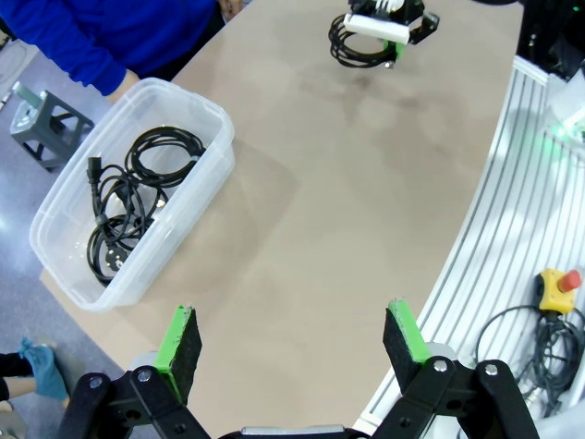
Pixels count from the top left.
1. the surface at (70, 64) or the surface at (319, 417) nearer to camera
The surface at (319, 417)
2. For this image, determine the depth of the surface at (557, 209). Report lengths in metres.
0.60 m
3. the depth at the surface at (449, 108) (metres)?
0.53 m
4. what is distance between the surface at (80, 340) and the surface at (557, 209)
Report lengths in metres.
1.94 m
